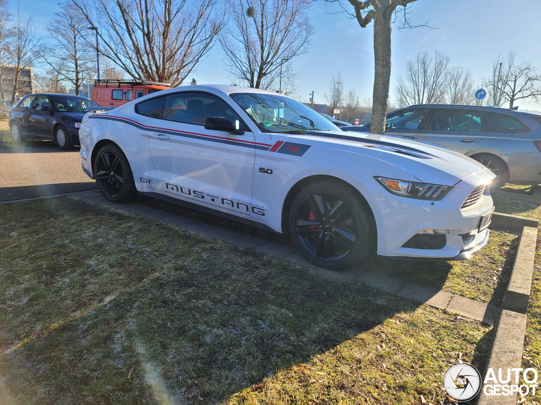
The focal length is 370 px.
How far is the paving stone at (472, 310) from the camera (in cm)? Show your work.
Endpoints: (449, 302), (494, 315)
Physical size ≈ 35.8 cm
Size in pixels = √((494 − 449)² + (315 − 302)²) = 47 px
Depth = focal length × physical size ÷ size in pixels = 370 × 35.8 ÷ 47 = 281.8 cm
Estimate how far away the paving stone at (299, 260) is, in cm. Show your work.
Endpoints: (284, 257), (316, 267)
Physical size ≈ 32.1 cm
Size in pixels = √((316 − 284)² + (267 − 257)²) = 34 px
Depth = focal length × physical size ÷ size in pixels = 370 × 32.1 ÷ 34 = 349.3 cm
